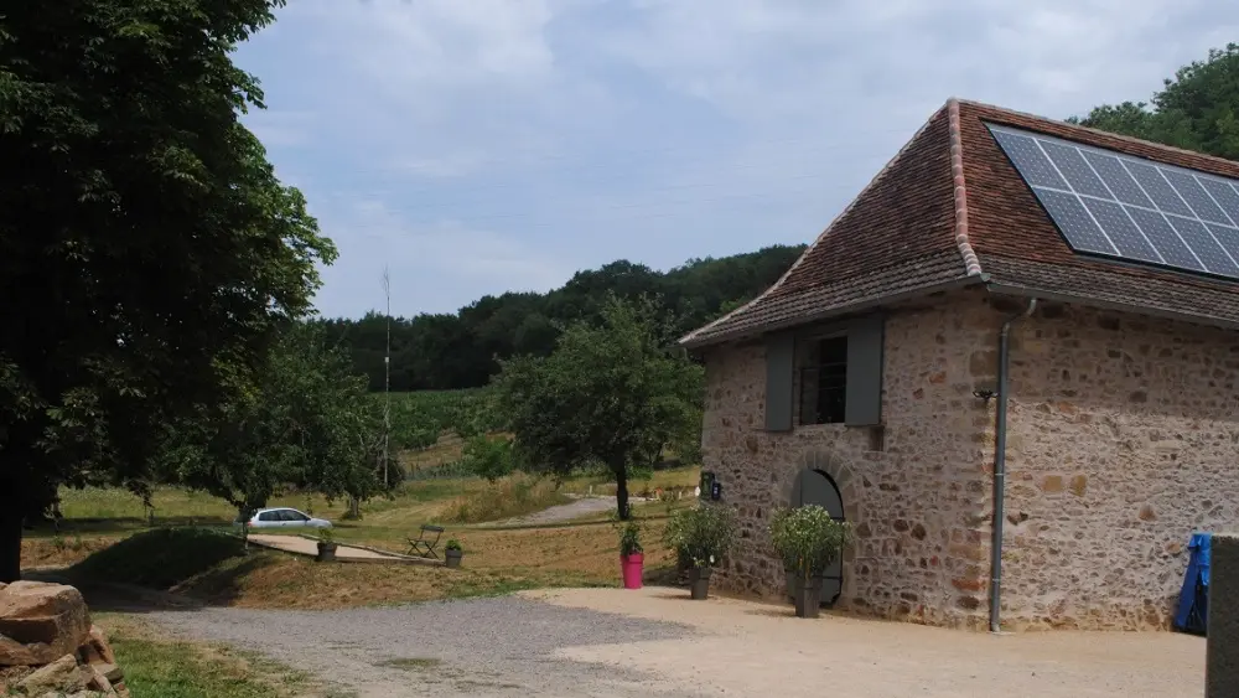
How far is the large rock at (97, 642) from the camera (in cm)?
762.1
